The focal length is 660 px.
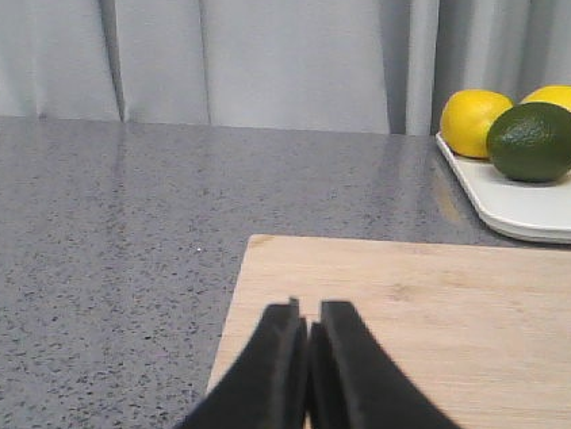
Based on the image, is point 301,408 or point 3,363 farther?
point 3,363

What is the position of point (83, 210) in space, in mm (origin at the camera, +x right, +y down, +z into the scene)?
(-139, -3, 462)

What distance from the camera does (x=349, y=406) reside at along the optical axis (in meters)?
0.08

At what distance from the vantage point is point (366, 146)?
647 mm

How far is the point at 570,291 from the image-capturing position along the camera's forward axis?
33.8 centimetres

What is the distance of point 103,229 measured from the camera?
0.43 metres

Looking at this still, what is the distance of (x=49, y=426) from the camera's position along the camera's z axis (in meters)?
0.25

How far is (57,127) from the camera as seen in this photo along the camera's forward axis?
0.67 metres

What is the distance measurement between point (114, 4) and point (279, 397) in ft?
2.10

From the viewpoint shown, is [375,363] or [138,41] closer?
[375,363]

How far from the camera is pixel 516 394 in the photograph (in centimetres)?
25.8

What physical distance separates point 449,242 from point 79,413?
255 mm

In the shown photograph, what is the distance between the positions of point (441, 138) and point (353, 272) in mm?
321

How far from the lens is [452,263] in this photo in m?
0.36

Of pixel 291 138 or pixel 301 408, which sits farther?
pixel 291 138

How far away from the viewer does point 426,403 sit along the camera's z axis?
0.08 metres

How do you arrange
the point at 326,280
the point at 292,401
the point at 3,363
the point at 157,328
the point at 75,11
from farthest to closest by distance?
the point at 75,11 > the point at 326,280 > the point at 157,328 > the point at 3,363 > the point at 292,401

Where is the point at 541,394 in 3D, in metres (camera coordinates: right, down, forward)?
(0.100, 0.070, 0.259)

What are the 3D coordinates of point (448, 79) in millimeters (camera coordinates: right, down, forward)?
(174, -144, 699)

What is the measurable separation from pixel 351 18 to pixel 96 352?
46.8 centimetres

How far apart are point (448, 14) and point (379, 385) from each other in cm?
65.0

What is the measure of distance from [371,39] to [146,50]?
0.23m

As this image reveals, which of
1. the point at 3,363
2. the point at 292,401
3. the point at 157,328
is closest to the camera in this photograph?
the point at 292,401
